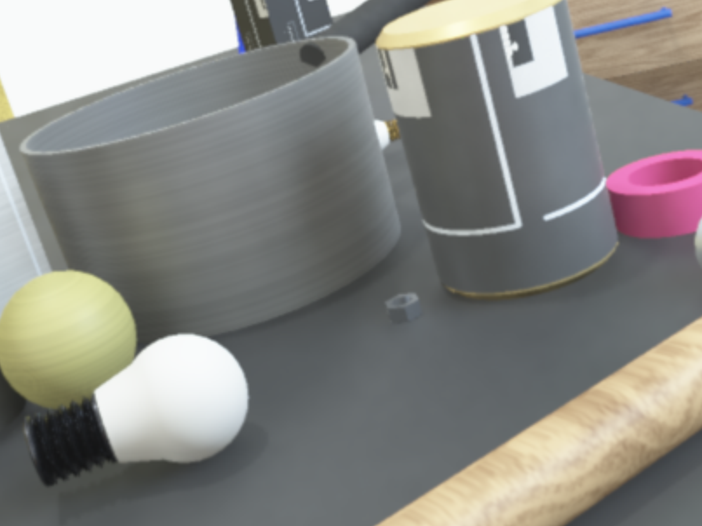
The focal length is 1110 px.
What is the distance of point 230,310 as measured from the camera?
488 millimetres

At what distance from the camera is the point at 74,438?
14.43 inches

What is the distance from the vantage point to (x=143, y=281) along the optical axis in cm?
48.9

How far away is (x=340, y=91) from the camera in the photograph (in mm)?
498

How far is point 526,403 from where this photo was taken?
362 millimetres

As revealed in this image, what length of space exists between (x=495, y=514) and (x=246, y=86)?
390mm

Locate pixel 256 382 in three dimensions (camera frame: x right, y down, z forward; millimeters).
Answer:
(-37, 46, 432)

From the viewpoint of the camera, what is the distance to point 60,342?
42.3cm

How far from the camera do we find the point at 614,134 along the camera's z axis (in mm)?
609

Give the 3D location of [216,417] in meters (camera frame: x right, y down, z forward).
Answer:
(-0.044, 0.051, 0.365)

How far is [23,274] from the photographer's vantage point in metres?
0.50

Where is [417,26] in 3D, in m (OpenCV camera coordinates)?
(0.025, -0.089, 0.422)

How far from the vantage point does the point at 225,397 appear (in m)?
0.37
